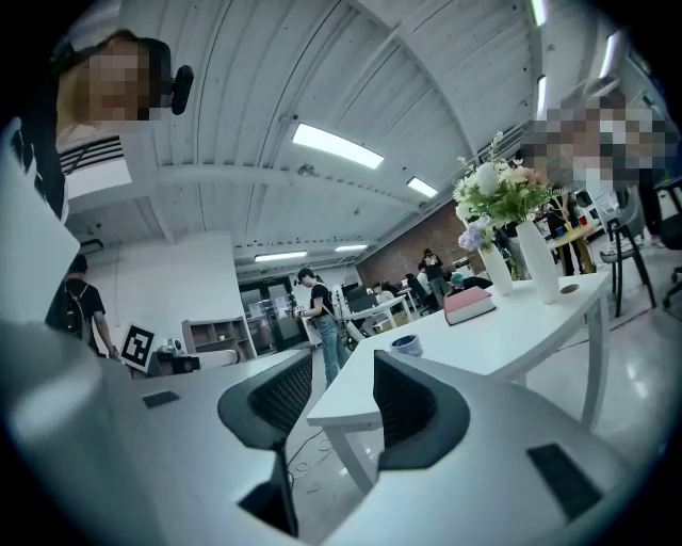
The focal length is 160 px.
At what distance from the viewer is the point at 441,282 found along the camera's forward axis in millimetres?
3254

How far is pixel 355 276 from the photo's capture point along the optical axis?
17.643ft

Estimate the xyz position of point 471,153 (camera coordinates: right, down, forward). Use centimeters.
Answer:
(282.4, -261.5, 246.5)

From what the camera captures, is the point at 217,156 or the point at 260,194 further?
the point at 260,194

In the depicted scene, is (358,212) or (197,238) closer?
(197,238)

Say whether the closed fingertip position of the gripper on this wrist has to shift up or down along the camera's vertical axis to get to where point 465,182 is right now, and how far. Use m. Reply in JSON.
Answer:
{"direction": "up", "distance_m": 0.285}

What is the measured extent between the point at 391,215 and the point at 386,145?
2500 mm

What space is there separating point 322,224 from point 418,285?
2669 millimetres

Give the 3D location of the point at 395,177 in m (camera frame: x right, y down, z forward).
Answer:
(1.069, -1.899, 2.867)

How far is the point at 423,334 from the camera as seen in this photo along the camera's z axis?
548 mm

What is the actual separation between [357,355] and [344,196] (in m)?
2.963

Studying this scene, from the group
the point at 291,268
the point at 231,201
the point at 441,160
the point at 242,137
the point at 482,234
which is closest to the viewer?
the point at 482,234

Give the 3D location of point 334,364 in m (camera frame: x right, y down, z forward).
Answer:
(-0.091, 1.008, 1.630)

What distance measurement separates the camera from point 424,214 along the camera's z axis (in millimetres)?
4302

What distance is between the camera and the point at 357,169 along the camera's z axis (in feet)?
7.786

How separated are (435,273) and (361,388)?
3.635 m

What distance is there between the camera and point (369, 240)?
515.7 cm

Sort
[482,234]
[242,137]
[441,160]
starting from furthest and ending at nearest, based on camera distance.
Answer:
[441,160] > [242,137] > [482,234]

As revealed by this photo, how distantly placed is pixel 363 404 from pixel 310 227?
3.617 m

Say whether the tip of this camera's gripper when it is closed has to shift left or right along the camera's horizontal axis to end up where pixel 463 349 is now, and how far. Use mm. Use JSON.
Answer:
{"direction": "right", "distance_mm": 296}

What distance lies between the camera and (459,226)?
3.694 meters

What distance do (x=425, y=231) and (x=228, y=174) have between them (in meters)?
4.781

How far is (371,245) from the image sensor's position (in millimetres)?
5204

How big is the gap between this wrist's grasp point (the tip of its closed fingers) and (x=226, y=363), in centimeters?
21.5

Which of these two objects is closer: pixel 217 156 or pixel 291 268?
pixel 217 156

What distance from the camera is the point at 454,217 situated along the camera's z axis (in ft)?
12.351

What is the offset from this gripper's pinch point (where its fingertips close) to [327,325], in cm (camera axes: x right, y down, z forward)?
(-15.5, 53.3, 160.9)
